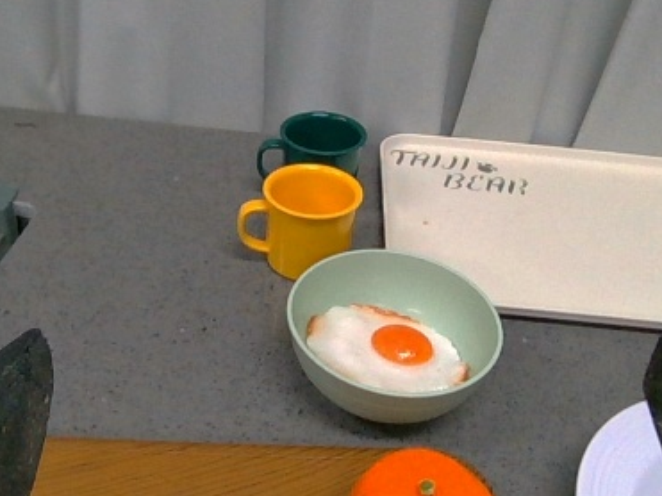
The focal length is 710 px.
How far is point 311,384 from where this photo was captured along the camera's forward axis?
1.526ft

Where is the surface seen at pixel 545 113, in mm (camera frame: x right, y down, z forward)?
(215, -137, 734)

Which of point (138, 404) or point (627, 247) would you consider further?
point (627, 247)

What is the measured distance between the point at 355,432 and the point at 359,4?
0.416 m

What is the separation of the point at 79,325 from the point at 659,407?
44.5cm

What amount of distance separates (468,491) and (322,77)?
483 millimetres

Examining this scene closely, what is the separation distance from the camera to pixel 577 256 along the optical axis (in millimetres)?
616

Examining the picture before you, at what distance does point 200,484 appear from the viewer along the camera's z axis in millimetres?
381

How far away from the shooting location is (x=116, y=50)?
70.9cm

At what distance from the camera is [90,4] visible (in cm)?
68.3

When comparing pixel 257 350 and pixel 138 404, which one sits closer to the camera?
pixel 138 404

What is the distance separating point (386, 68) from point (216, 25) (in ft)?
0.563

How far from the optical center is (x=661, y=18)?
0.655m

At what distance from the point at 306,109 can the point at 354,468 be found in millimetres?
433

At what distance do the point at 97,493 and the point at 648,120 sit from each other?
2.023 ft

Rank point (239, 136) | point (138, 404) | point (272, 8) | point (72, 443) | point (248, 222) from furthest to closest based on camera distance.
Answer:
point (239, 136) → point (272, 8) → point (248, 222) → point (138, 404) → point (72, 443)

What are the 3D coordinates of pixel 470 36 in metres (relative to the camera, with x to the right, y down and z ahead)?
(0.134, -0.205, 0.694)

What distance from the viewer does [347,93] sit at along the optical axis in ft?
2.387

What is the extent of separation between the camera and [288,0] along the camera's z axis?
67.9 centimetres

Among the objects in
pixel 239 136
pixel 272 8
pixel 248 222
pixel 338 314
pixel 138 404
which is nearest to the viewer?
pixel 138 404

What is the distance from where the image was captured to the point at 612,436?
41.6 centimetres

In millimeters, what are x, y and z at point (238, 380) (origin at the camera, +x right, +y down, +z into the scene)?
(-60, 86, 460)
